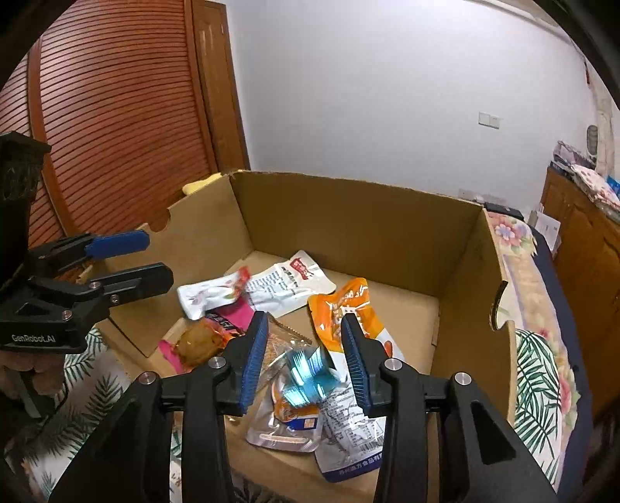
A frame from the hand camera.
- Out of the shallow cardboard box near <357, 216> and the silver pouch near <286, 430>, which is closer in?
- The silver pouch.
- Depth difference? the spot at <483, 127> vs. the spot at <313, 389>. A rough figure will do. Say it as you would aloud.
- Ninety-seven centimetres.
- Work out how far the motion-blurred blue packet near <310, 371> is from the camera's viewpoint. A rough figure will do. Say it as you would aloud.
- Sixteen centimetres.
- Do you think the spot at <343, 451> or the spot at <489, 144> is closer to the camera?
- The spot at <343, 451>.
